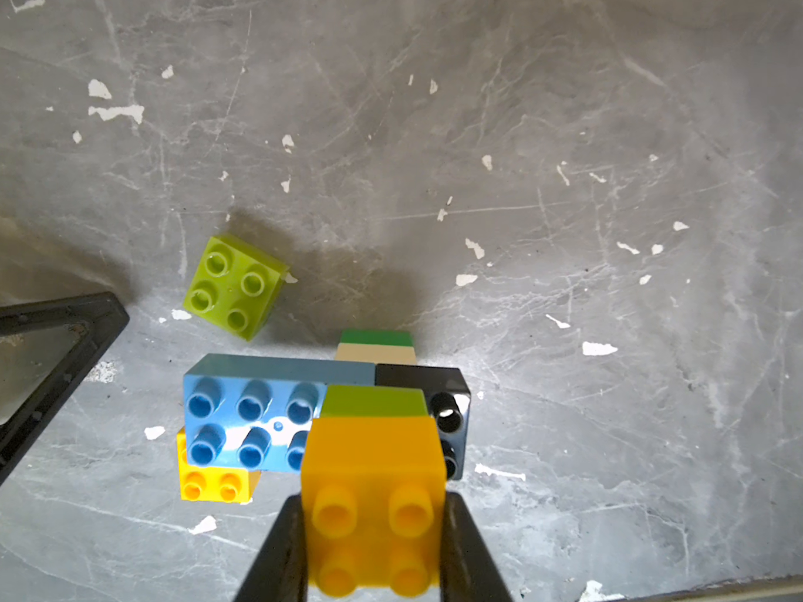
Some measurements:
Q: If the image were wrongly displayed as its mirror image, which way would one look from the yellow brick at (371,475) to find the lime brick at (238,280), left or right?
A: right
Q: If the yellow brick at (371,475) and the lime brick at (238,280) swapped places, would the yellow brick at (371,475) look smaller to the camera afterward?
A: yes
Q: A robot must reject the incorrect claim about distance to the camera. Which does it reject: the yellow brick at (371,475) is nearer or the lime brick at (238,280) is nearer?
A: the lime brick is nearer
Q: The lime brick at (238,280) lands on which side, right or left, if the image is flipped side-to-side?
A: right
